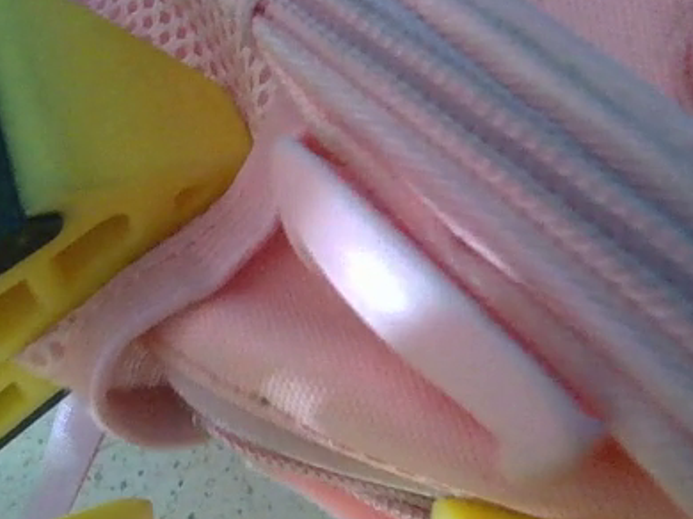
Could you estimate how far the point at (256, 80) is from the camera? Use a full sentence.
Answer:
The photo places the point at (256, 80) at a depth of 3.5 inches.
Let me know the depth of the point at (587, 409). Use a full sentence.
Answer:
The distance from the camera to the point at (587, 409) is 2.8 inches.
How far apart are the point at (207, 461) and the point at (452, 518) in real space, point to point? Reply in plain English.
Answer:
Straight-line distance, the point at (207, 461) to the point at (452, 518): 6.7 inches.
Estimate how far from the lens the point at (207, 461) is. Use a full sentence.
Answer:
The depth of the point at (207, 461) is 9.3 inches.
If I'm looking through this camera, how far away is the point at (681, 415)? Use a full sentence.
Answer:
The range from the camera to the point at (681, 415) is 2.6 inches.
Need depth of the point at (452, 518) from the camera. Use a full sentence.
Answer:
Measured from the camera, the point at (452, 518) is 3.3 inches away.
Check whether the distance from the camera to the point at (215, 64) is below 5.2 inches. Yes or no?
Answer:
yes
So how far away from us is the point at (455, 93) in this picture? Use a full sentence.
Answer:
The depth of the point at (455, 93) is 2.9 inches.
